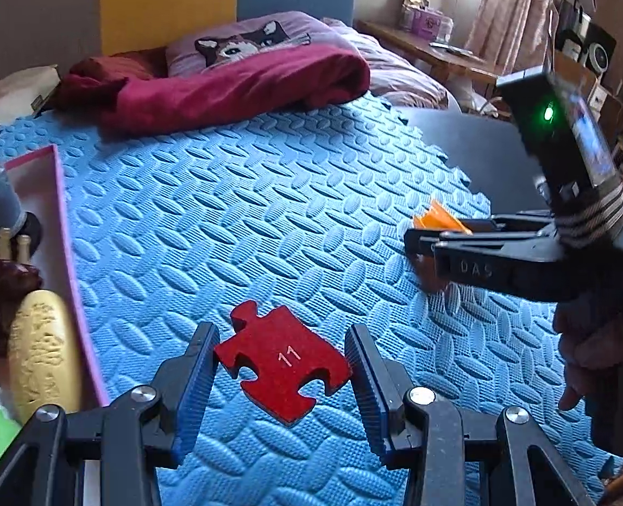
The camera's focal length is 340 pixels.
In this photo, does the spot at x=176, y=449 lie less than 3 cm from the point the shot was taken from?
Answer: no
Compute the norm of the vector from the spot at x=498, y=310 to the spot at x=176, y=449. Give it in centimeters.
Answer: 23.0
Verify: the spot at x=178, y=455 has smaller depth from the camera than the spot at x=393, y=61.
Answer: yes
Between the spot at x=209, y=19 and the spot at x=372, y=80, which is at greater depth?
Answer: spot at x=209, y=19
